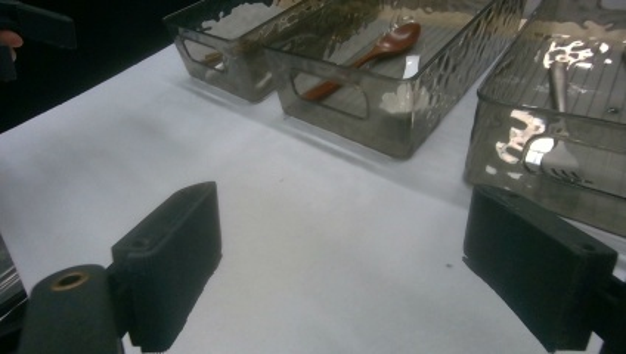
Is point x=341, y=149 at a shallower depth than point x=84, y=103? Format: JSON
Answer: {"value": true}
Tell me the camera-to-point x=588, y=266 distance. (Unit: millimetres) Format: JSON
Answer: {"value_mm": 61}
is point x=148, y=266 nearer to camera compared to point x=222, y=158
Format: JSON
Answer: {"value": true}
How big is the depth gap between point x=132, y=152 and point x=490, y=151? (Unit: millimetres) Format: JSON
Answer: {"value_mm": 142}
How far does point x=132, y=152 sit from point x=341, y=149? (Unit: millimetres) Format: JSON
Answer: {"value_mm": 230}
